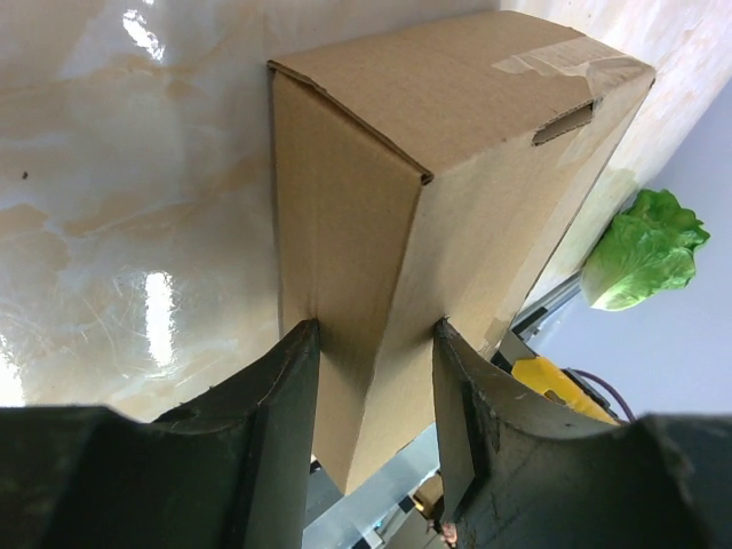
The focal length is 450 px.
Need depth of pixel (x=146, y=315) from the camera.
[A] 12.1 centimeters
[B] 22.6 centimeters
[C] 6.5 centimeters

A

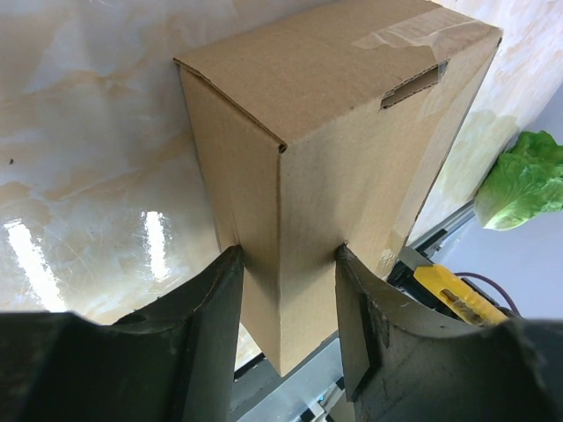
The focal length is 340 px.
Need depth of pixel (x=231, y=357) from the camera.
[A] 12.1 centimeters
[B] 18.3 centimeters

A

